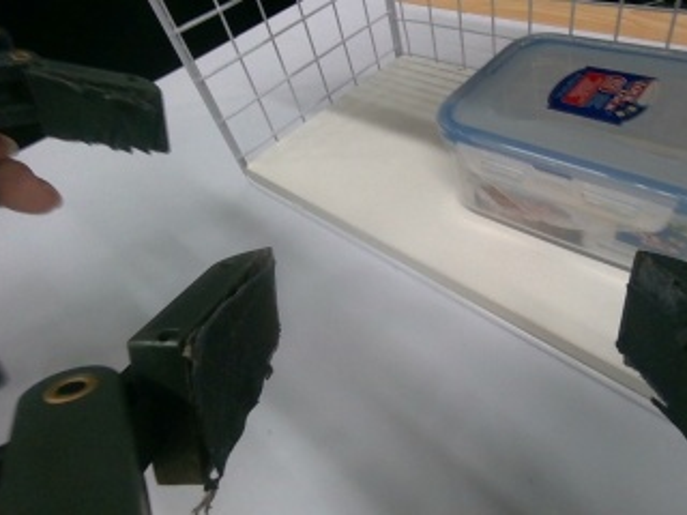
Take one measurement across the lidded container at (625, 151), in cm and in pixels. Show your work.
Physical size ≈ 9.7 cm
Edges: (603, 260), (633, 45)
Size in the image = sqrt((633 - 603)^2 + (260 - 45)^2) = 217 px
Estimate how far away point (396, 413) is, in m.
0.184
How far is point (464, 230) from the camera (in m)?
0.224
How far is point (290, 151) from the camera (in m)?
0.294
